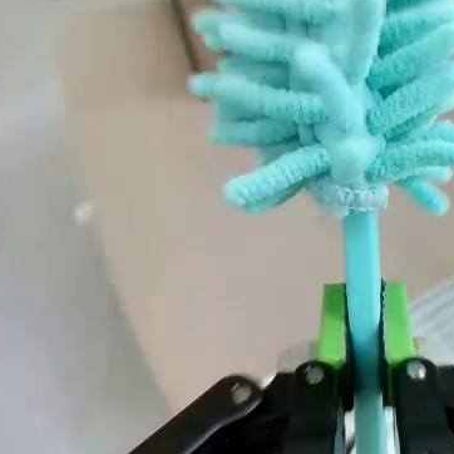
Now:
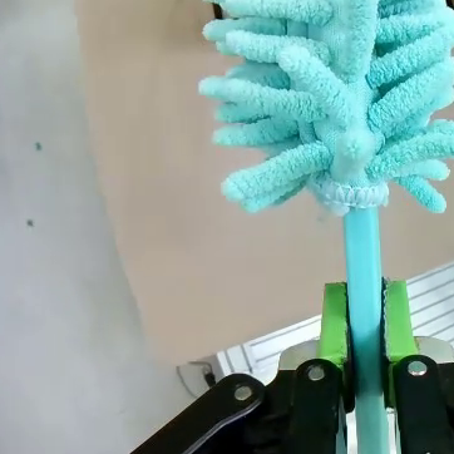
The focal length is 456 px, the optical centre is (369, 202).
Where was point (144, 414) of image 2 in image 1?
out of view
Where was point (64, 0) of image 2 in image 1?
[12, 86]
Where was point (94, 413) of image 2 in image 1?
out of view
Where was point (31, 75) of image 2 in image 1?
out of view
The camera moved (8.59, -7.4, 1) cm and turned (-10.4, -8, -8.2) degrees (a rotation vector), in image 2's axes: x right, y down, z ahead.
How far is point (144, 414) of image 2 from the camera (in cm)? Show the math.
Same point in image 1: out of view, so can't triangulate
Depth ≈ 124.5 cm
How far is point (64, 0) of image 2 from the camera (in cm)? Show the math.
Same point in image 1: (12, 86)
Lens distortion: too large to triangulate
Depth ≈ 117.9 cm
